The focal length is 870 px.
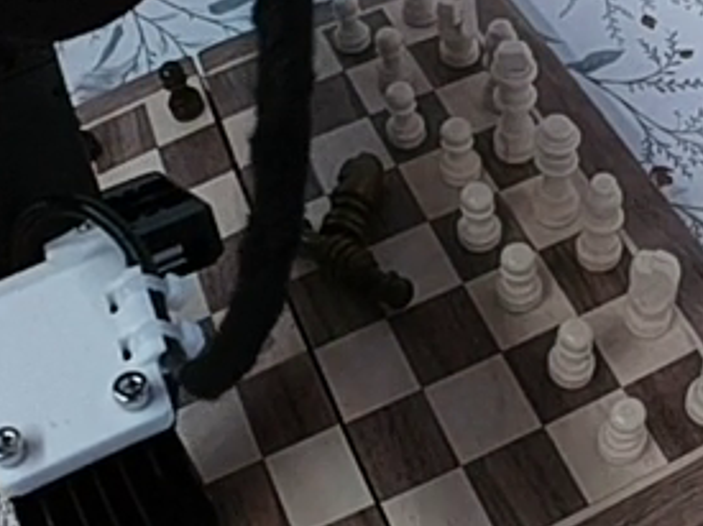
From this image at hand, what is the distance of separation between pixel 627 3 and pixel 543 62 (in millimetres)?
83

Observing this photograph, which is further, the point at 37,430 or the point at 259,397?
the point at 259,397

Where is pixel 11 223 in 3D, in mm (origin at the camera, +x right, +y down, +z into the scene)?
(-80, -9, 194)

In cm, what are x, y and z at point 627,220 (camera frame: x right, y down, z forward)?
(10.1, -1.6, 30.8)

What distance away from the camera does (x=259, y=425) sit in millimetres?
292

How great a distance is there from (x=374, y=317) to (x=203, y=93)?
145 mm

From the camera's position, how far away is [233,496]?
28.0 centimetres

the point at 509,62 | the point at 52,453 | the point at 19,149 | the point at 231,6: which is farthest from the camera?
the point at 231,6

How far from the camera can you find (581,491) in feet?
0.848

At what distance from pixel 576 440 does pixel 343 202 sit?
119 millimetres

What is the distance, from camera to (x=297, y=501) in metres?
0.275

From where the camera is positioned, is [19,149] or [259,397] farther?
[259,397]

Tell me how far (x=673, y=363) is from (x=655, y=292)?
31mm

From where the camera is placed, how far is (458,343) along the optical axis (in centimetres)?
29.5

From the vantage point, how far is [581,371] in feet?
0.888

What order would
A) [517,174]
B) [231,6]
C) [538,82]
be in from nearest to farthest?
[517,174]
[538,82]
[231,6]

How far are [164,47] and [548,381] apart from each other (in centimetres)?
28.0

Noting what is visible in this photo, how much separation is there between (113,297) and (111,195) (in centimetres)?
7.7

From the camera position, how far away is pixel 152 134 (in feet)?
1.235

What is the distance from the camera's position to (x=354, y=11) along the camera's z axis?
38.4 centimetres

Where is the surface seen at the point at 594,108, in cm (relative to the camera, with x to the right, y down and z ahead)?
(9.8, -6.3, 34.1)

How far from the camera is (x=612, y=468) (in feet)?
0.854

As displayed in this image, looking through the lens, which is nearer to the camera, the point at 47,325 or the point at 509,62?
the point at 47,325
